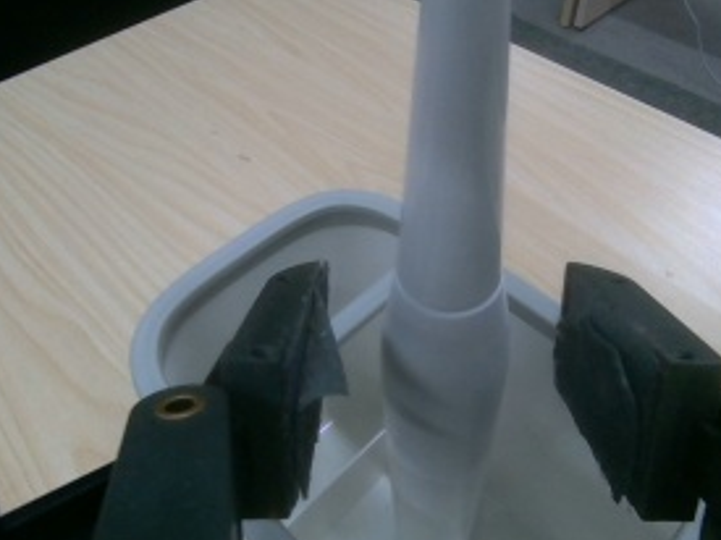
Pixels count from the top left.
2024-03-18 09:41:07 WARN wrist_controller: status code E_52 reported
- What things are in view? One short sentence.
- A pale grey tray with dividers, a whitish rod-like object, dark gripper jaws and a light wood table.
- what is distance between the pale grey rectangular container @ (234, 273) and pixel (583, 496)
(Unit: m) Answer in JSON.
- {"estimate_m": 0.113}
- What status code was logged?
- E_52
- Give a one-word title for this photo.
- Gripper
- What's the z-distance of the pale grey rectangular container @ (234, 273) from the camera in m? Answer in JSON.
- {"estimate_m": 0.142}
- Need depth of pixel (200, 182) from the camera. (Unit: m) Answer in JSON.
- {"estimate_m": 0.323}
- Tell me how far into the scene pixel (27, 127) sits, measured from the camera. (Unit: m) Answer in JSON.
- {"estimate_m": 0.365}
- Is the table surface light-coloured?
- Yes, it's light wood.
